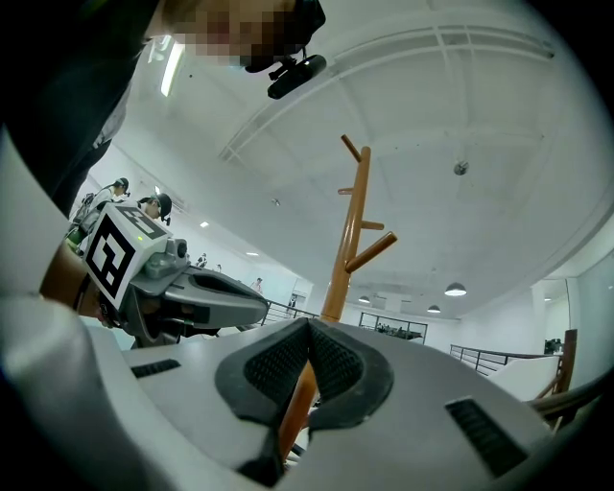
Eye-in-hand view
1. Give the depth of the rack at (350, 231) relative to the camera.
Close to 10.3 in.
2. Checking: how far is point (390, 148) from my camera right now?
It's about 69.9 in away.
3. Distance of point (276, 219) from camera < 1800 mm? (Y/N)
N
